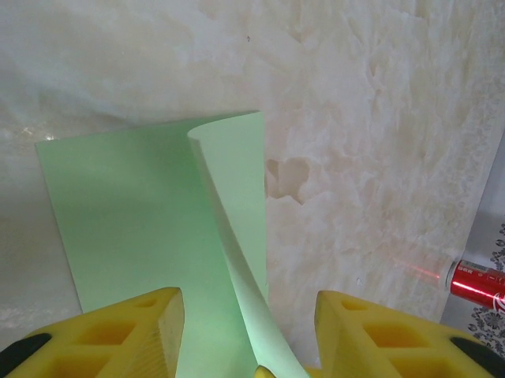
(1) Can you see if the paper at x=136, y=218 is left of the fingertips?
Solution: yes
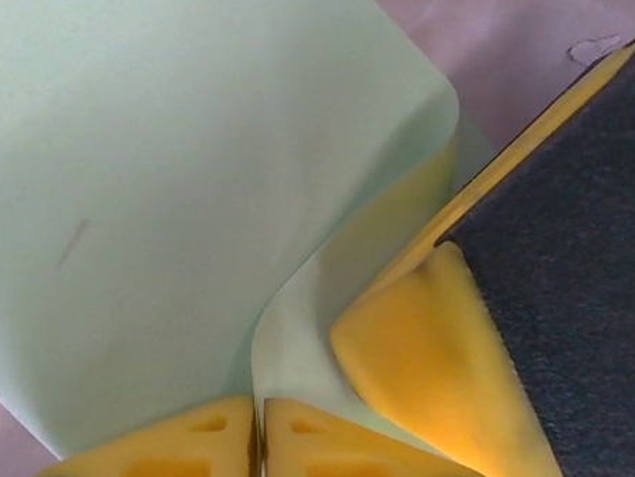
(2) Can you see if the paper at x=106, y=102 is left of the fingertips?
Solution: yes
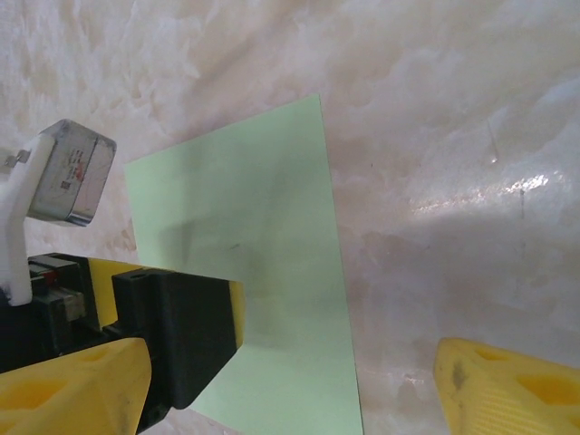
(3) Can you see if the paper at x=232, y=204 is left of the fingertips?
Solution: yes
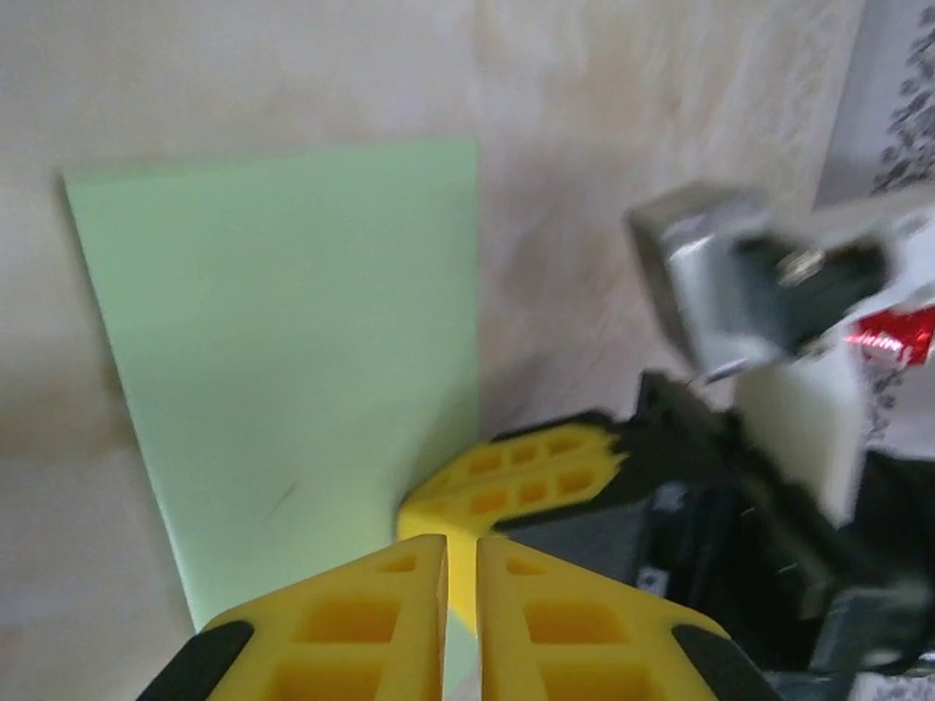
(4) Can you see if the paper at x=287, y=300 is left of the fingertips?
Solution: yes
